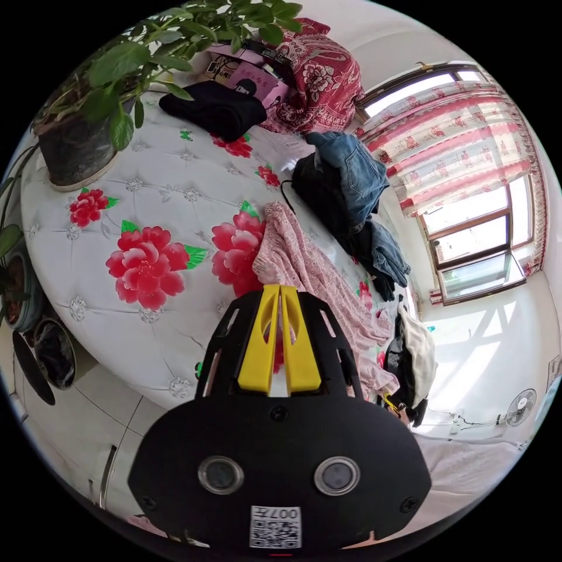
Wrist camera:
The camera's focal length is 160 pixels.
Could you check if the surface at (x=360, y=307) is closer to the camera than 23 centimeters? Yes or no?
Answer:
No.
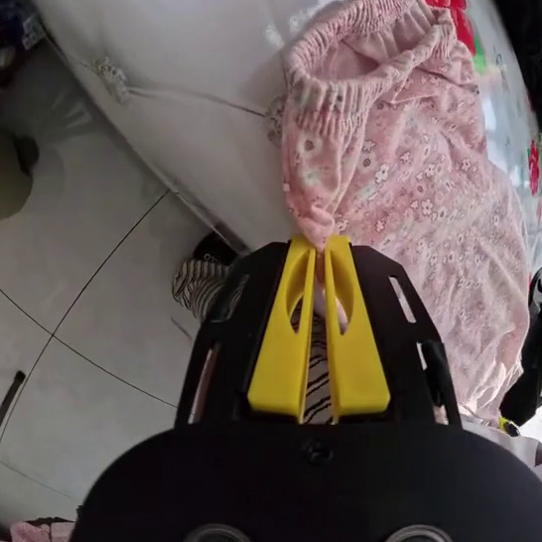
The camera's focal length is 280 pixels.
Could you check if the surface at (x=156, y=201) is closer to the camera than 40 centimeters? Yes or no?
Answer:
No.
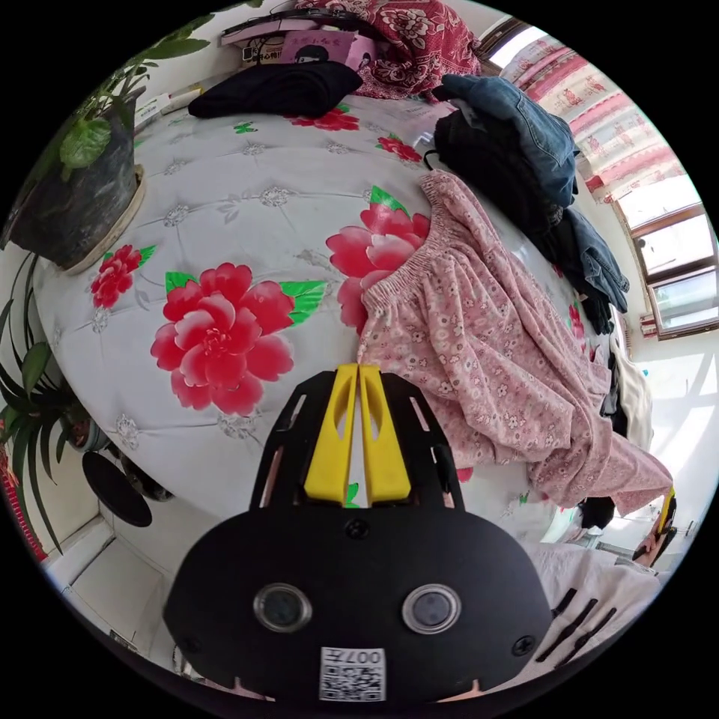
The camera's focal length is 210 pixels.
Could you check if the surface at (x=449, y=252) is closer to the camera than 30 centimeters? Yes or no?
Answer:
Yes.
